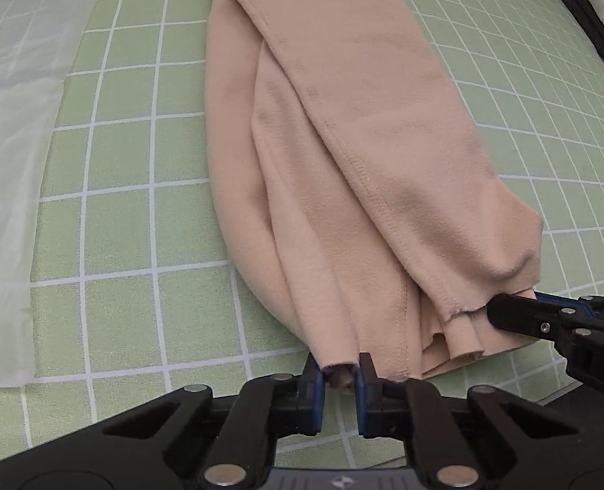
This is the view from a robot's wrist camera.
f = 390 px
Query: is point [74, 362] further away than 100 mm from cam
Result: yes
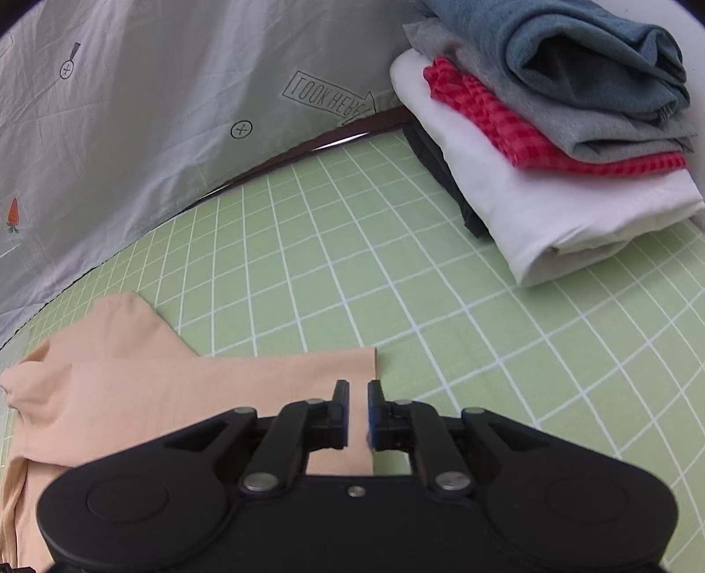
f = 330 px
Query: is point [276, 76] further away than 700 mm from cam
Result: no
